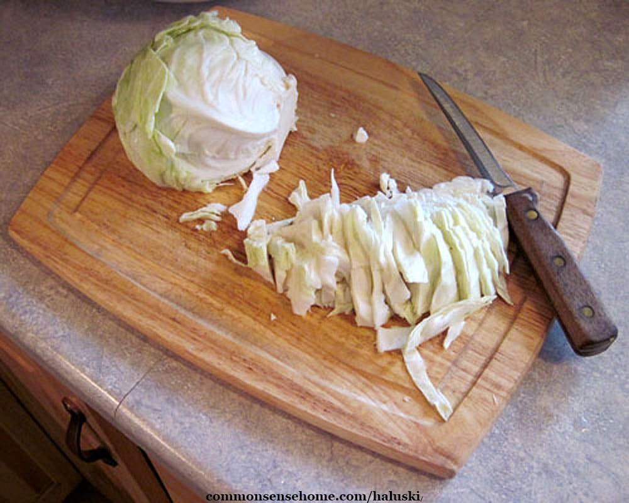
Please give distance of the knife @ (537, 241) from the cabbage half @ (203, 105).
The knife @ (537, 241) and the cabbage half @ (203, 105) are 27.0 centimeters apart.
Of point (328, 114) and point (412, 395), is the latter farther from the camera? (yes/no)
no
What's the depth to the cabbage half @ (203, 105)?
The cabbage half @ (203, 105) lies at roughly 75.9 centimeters from the camera.
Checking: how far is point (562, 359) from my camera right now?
Looking through the camera, point (562, 359) is about 71.2 centimeters away.
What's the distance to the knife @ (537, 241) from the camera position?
The estimated depth of the knife @ (537, 241) from the camera is 72.6 centimeters.
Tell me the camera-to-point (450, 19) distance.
Point (450, 19) has a depth from the camera of 94.1 centimeters.
